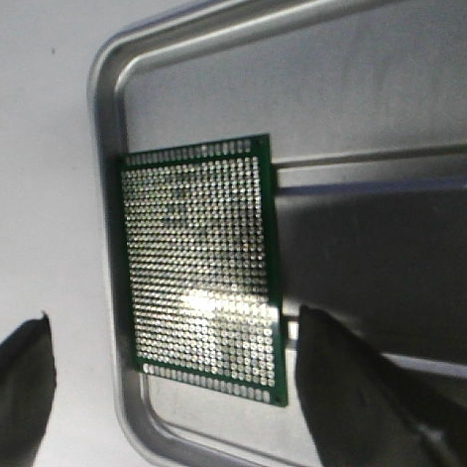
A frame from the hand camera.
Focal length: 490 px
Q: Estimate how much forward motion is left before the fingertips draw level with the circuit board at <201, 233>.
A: 0.045 meters along the approach axis.
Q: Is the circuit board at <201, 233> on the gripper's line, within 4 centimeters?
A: Yep.
